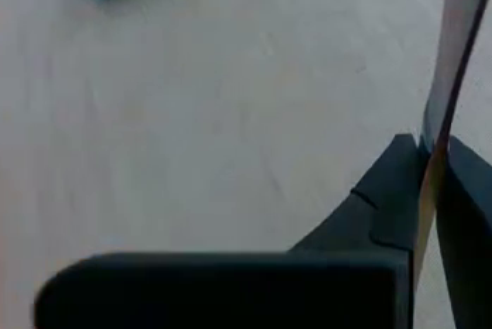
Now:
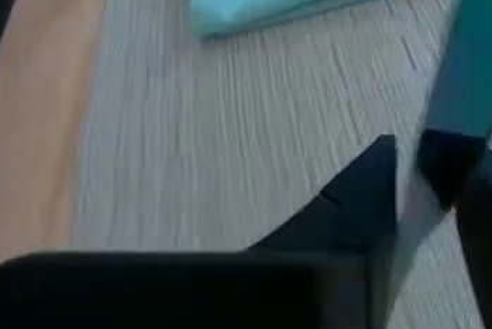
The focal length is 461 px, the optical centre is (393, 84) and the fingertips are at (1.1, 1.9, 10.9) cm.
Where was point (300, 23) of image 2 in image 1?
out of view
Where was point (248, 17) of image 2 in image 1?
out of view
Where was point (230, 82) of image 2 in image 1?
[140, 39]
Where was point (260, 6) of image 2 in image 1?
out of view
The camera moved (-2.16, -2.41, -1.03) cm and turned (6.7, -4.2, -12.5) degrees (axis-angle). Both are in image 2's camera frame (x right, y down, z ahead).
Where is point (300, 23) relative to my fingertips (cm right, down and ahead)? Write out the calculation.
Match in image 1: out of view, so can't triangulate
Depth by eye ≈ 34.2 cm
Right of the camera = (x - centre x) × depth / focal length = (300 - 393) × 34.2 / 461 = -6.9 cm
Down from the camera = (y - centre y) × depth / focal length = (23 - 84) × 34.2 / 461 = -4.5 cm
From the fingertips = (right, down, depth) - fingertips = (-6.9, -4.5, 34.2) - (1.1, 1.9, 10.9) = (-8.0, -6.4, 23.3) cm
Would closing now pinch that exact spot? no
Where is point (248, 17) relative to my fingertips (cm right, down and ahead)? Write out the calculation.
Match in image 1: out of view, so can't triangulate
Depth by eye ≈ 33.8 cm
Right of the camera = (x - centre x) × depth / focal length = (248 - 393) × 33.8 / 461 = -10.6 cm
Down from the camera = (y - centre y) × depth / focal length = (17 - 84) × 33.8 / 461 = -4.9 cm
From the fingertips = (right, down, depth) - fingertips = (-10.6, -4.9, 33.8) - (1.1, 1.9, 10.9) = (-11.7, -6.8, 22.9) cm
Would closing now pinch that exact spot? no
